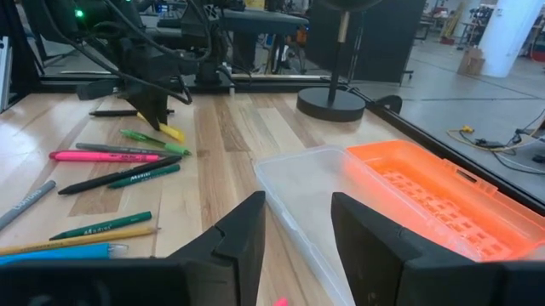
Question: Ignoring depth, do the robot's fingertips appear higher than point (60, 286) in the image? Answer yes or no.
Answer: Yes.

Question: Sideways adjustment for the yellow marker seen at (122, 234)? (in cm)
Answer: Should be 15.7 cm left.

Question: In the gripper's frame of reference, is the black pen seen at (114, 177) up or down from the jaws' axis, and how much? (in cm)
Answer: The gripper should go 8.9 cm down.

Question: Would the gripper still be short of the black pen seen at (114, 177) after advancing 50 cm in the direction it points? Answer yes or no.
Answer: no

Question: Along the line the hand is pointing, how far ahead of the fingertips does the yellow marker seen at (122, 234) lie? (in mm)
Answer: About 126 mm, forward only.

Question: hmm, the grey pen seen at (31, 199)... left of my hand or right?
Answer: It's left for the grey pen seen at (31, 199).

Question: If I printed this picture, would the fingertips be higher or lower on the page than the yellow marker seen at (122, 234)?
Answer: In the picture, the fingertips appear higher than the yellow marker seen at (122, 234).

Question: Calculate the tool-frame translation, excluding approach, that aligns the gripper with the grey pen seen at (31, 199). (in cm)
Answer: Go 26.9 cm left and 9.1 cm down.

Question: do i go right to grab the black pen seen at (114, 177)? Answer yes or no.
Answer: no

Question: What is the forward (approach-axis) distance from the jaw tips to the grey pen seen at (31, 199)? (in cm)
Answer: Around 16.1 cm forward.

